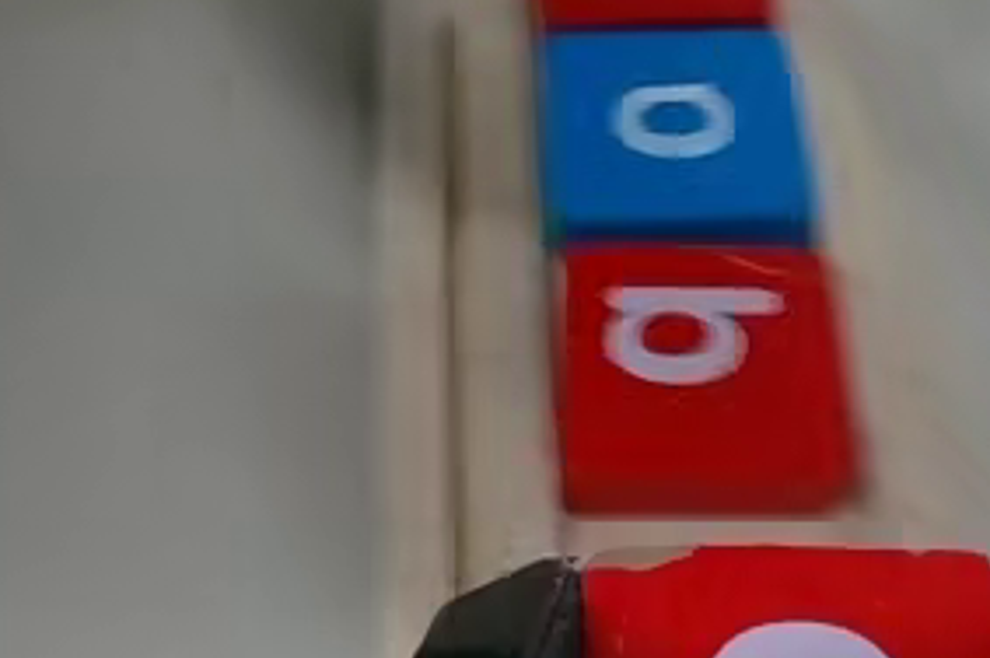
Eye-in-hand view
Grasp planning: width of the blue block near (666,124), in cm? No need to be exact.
My estimate is 3 centimeters.
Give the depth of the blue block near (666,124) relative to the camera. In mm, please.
Around 160 millimeters.
